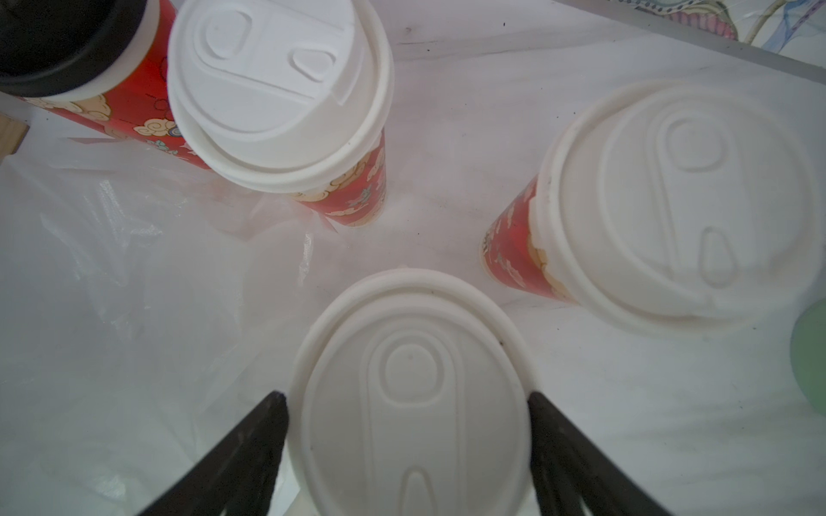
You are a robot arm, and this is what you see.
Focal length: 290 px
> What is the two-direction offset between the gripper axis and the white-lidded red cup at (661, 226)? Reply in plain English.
The end effector points straight at the white-lidded red cup at (661, 226) after shifting 8.1 centimetres right and 5.2 centimetres up.
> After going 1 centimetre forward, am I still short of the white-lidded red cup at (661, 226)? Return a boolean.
True
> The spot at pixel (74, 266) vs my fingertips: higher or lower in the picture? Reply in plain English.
The spot at pixel (74, 266) is higher in the picture.
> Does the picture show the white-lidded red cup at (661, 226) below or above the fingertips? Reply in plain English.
In the picture, the white-lidded red cup at (661, 226) is above the fingertips.
